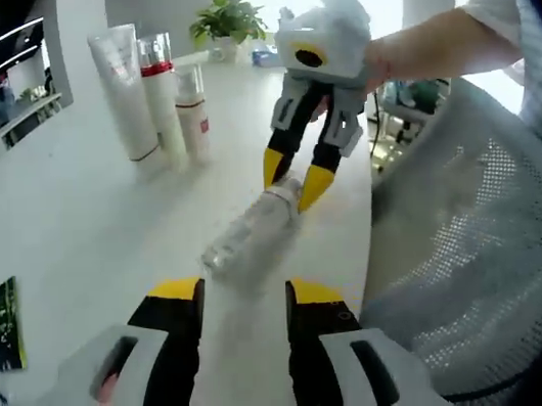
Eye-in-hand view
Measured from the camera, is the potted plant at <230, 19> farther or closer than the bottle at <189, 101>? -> Farther
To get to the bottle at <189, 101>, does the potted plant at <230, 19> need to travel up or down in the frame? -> Down
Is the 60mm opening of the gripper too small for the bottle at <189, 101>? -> No
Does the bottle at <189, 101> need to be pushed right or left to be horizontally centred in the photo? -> Right
